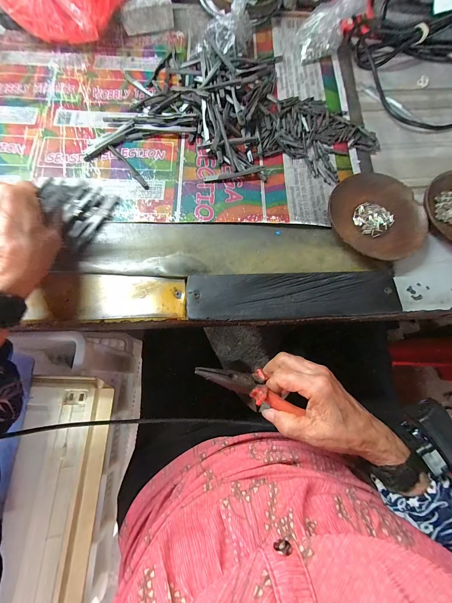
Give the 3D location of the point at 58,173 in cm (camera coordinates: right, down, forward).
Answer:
(-21.0, -16.1, 30.8)

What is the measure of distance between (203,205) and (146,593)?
345mm

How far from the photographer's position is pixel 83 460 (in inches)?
12.35

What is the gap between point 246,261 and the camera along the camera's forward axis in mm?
282

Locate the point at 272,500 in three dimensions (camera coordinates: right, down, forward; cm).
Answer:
(4.2, 18.0, 22.2)

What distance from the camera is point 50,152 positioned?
1.034 ft

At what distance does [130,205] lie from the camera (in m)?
0.295

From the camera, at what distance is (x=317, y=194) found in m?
0.309

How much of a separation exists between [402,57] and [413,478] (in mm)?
584

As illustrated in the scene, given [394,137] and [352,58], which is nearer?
[394,137]

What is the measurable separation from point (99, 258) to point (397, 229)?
34.5 centimetres

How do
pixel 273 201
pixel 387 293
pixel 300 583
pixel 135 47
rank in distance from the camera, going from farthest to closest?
pixel 135 47 → pixel 273 201 → pixel 387 293 → pixel 300 583

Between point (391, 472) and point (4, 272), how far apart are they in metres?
0.381

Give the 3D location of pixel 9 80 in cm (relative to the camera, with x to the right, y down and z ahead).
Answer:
(-30.6, -31.3, 34.7)

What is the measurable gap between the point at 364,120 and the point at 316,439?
0.427 meters

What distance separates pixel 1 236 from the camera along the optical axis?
19.9cm

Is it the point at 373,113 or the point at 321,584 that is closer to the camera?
the point at 321,584

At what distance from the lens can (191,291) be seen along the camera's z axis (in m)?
0.258

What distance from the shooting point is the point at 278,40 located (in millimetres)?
395

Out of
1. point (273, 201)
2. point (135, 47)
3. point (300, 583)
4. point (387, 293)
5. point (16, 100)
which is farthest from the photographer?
point (135, 47)

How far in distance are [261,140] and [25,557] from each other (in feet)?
1.896

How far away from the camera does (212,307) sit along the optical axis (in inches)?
10.05
